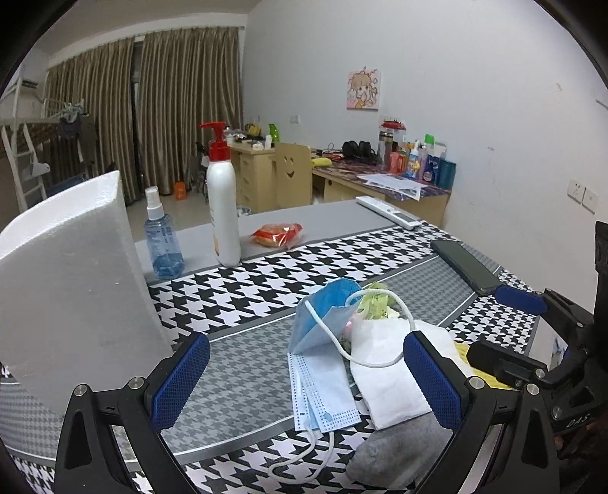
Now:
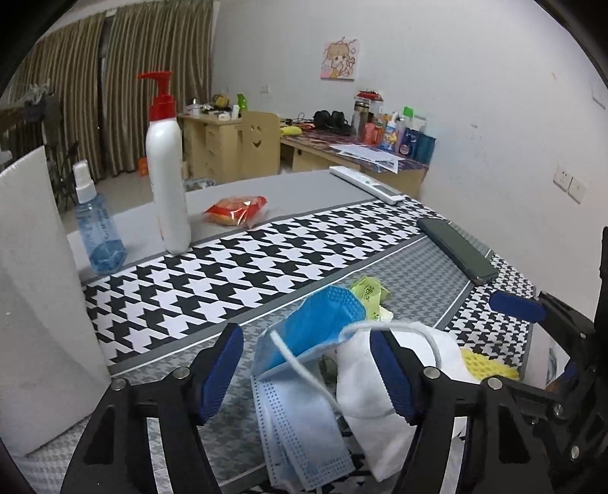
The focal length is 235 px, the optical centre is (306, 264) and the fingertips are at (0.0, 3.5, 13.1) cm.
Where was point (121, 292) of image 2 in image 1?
[182, 292]
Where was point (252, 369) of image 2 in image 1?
[289, 348]
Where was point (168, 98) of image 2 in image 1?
[225, 143]
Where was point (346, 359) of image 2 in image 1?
[358, 339]
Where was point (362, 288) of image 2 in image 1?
[373, 290]
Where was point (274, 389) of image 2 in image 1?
[304, 361]
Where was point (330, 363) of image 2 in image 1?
[347, 344]
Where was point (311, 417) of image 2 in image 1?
[330, 381]
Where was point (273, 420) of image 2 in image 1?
[302, 382]
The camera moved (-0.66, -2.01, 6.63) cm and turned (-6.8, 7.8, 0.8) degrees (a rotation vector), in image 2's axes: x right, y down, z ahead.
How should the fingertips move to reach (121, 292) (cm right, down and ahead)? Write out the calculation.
In image 1: (182, 292)
Lens distortion: too large to triangulate
Depth by eye ≈ 18.2 cm
Right of the camera ≈ -18.8 cm
Down from the camera ≈ 2.8 cm
Offset = (right, down, depth) - fingertips = (-18.8, 2.8, 18.2) - (0.0, 3.5, 13.1) = (-18.8, -0.7, 5.1) cm
Would closing now pinch that exact spot? no
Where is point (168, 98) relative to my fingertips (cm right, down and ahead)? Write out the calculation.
In image 1: (225, 143)
Lens distortion: too large to triangulate
Depth by eye ≈ 15.2 cm
Right of the camera ≈ -13.2 cm
Down from the camera ≈ -15.8 cm
Offset = (right, down, depth) - fingertips = (-13.2, -15.8, 15.2) - (0.0, 3.5, 13.1) = (-13.2, -19.3, 2.1) cm
Would closing now pinch that exact spot? no
